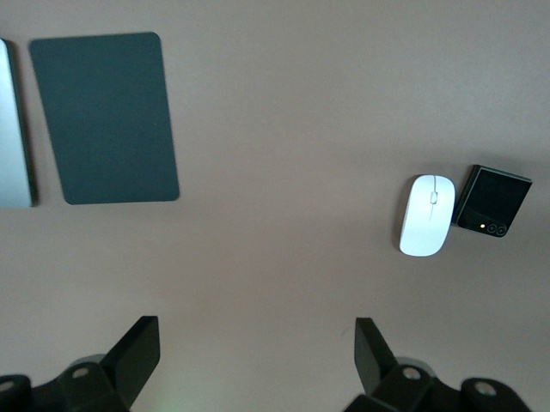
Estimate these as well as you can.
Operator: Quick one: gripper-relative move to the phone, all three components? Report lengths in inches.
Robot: right by 11.3 inches, up by 2.0 inches, forward by 10.6 inches
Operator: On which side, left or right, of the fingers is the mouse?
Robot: right
